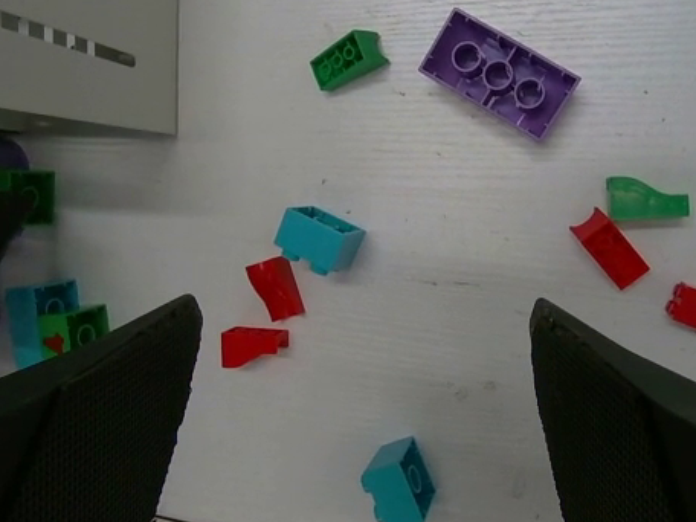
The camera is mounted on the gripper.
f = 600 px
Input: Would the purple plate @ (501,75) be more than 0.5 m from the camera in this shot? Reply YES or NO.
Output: NO
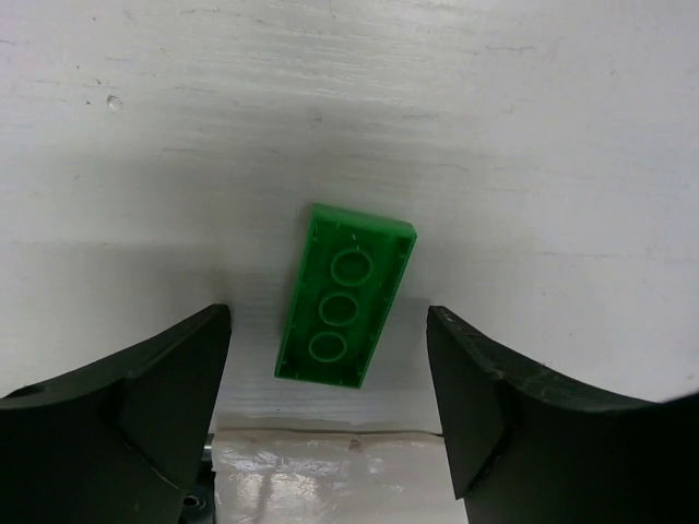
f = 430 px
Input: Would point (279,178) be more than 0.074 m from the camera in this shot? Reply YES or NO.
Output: YES
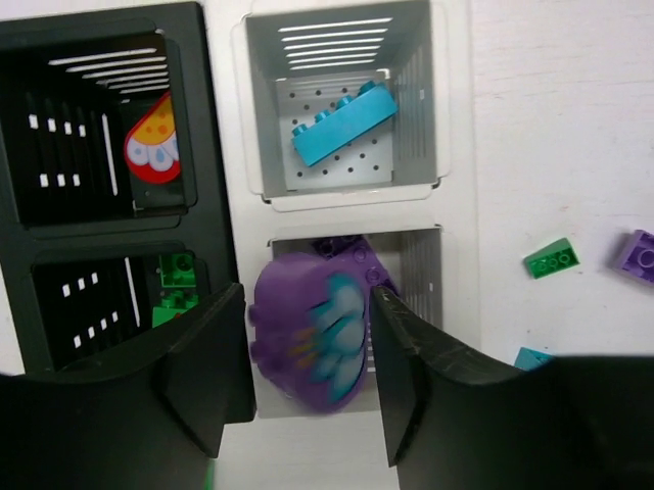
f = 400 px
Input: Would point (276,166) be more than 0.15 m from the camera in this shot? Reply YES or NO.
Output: YES
